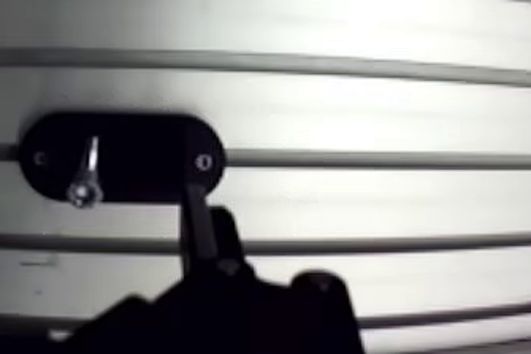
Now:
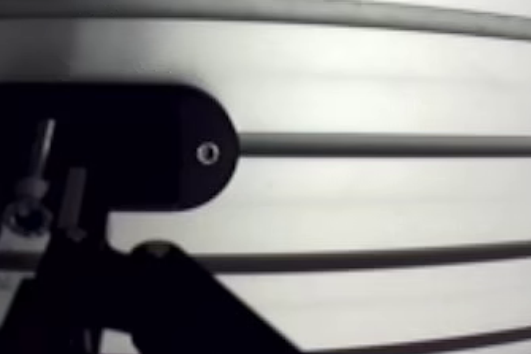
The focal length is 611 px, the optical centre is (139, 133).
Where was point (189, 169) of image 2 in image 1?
[188, 173]
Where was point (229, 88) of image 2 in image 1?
[220, 117]
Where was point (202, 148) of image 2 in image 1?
[199, 158]
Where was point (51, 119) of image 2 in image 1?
[95, 136]
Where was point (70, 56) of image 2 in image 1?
[109, 94]
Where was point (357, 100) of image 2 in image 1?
[312, 127]
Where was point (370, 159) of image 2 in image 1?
[323, 170]
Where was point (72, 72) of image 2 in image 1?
[110, 105]
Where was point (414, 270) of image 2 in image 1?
[363, 257]
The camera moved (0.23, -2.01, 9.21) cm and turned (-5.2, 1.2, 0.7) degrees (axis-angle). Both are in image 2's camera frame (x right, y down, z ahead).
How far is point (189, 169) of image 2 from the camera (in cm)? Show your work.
In image 1: (188, 173)
Lens distortion: small
Without the rotation = (188, 173) rotated by (5.2, -1.2, -0.7) degrees = (175, 117)
Parallax in y = 117 - 169 = -52 px
Pixels from centre = 117 - 133 = -16 px
Depth = (focal length × move down - pixels from centre × move ahead) / parallax = (611 × (-2.01) - (-16) × 9.21) / (-52) = (-1228.11 - (-147.36)) / (-52) = -1080.75 / (-52) = 20.8 cm
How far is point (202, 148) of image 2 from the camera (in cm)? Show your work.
In image 1: (199, 158)
Lens distortion: small
Without the rotation = (199, 158) rotated by (5.2, -1.2, -0.7) degrees = (186, 102)
Parallax in y = 102 - 148 = -46 px
Pixels from centre = 102 - 133 = -31 px
Depth = (focal length × move down - pixels from centre × move ahead) / parallax = (611 × (-2.01) - (-31) × 9.21) / (-46) = (-1228.11 - (-285.51)) / (-46) = -942.6 / (-46) = 20.5 cm
